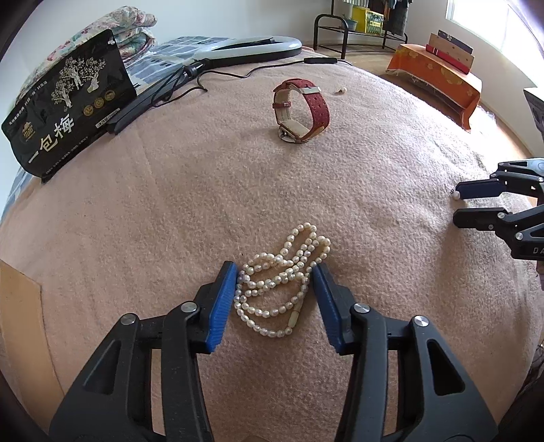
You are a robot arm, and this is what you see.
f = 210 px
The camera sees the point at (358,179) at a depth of 15.6 cm.
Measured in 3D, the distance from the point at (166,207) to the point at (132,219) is 3.3 cm.
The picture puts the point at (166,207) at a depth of 14.7 cm.
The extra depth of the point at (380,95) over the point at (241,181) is 8.6 cm.
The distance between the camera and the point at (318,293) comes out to 9.8 cm.
